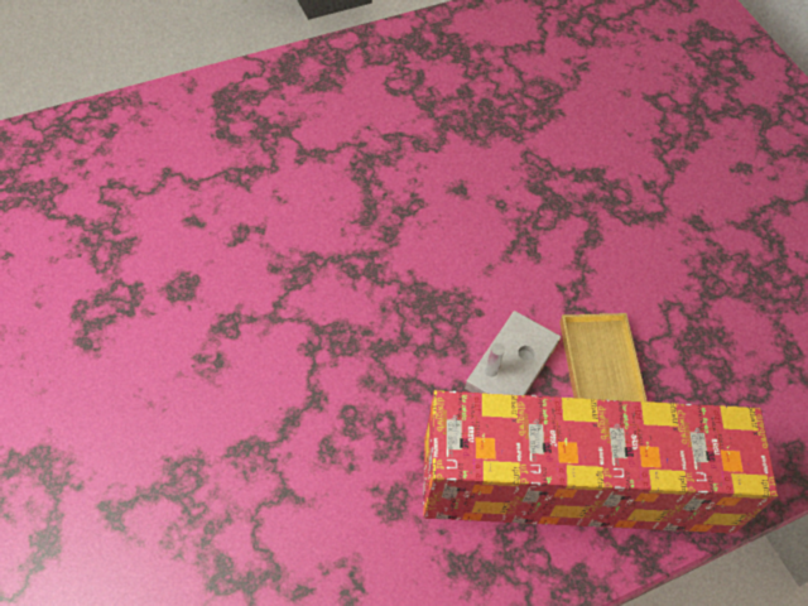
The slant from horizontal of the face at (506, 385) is 0 degrees.
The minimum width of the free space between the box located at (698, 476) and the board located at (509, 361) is 2.0 cm.
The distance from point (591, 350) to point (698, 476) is 15.0 cm.
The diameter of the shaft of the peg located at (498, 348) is 1.0 cm.
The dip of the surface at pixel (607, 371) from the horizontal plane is 0 degrees.
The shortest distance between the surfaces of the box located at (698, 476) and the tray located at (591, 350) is 0.8 cm.
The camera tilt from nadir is 32 degrees.
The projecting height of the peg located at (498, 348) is 3.3 cm.
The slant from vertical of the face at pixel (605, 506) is 0 degrees.
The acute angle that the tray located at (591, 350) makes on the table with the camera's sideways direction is 86 degrees.
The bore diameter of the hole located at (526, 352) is 1.3 cm.
